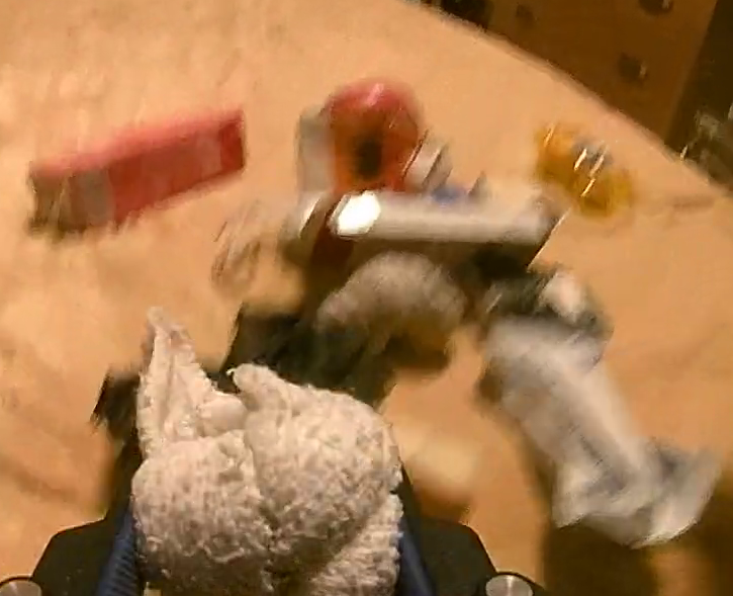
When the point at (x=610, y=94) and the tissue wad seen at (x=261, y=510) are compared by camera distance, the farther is the point at (x=610, y=94).
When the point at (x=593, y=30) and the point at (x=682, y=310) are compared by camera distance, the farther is the point at (x=593, y=30).
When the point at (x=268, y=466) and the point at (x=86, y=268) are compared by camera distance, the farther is the point at (x=86, y=268).
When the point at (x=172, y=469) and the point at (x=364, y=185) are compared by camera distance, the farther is the point at (x=364, y=185).
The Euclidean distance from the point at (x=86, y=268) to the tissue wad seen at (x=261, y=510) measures 22.8 centimeters.
